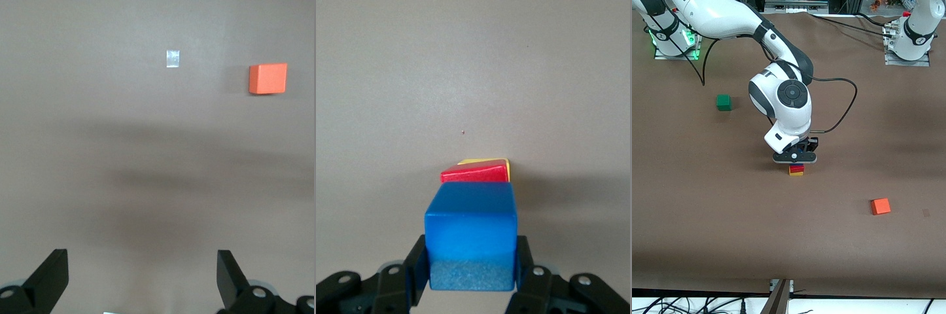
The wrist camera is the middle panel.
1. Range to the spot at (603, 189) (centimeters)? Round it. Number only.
27
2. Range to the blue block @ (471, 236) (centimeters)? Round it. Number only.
13
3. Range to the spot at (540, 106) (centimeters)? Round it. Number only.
27
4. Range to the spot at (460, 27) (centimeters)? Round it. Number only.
27
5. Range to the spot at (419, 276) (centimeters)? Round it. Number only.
13
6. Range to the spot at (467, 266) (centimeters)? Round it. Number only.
13
